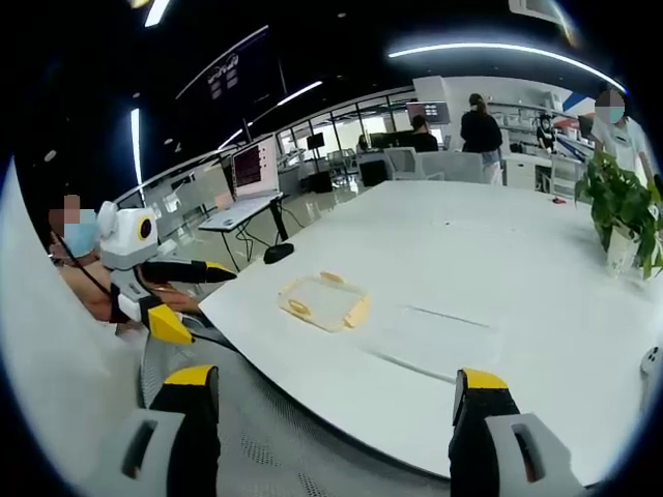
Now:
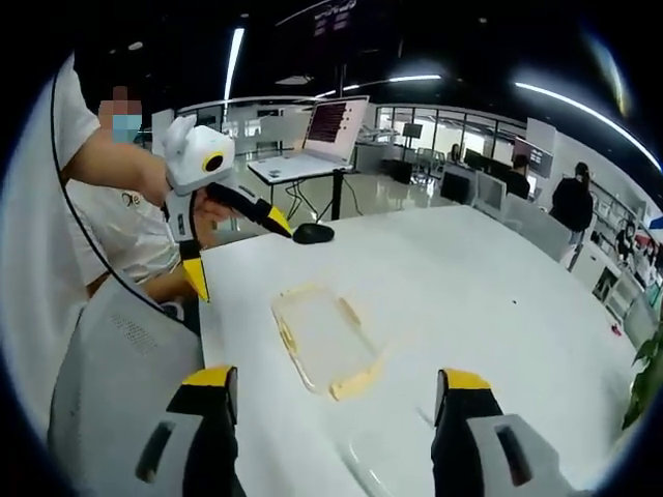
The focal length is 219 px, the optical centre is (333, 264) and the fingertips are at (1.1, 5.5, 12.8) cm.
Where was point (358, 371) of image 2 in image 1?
[355, 303]
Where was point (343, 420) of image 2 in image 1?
[363, 335]
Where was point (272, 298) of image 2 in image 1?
[275, 299]
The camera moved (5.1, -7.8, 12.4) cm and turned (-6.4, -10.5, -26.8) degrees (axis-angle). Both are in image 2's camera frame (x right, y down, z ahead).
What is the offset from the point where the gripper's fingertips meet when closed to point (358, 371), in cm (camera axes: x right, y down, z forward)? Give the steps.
In image 1: (355, 303)
Lens distortion: too large to triangulate
Depth by eye ≈ 26.1 cm
Right of the camera ≈ 3.3 cm
Down from the camera ≈ 14.0 cm
From the fingertips = (right, down, depth) − fingertips = (3.3, 14.0, 26.1) − (1.1, 5.5, 12.8) = (2.2, 8.5, 13.3) cm
Would the fingertips close on that exact spot? no
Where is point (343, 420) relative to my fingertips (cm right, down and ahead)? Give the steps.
In image 1: (363, 335)
Lens distortion: too large to triangulate
Depth by eye ≈ 20.4 cm
Right of the camera ≈ 1.2 cm
Down from the camera ≈ 18.0 cm
From the fingertips = (right, down, depth) − fingertips = (1.2, 18.0, 20.4) − (1.1, 5.5, 12.8) = (0.1, 12.5, 7.6) cm
Would the fingertips close on that exact spot? no
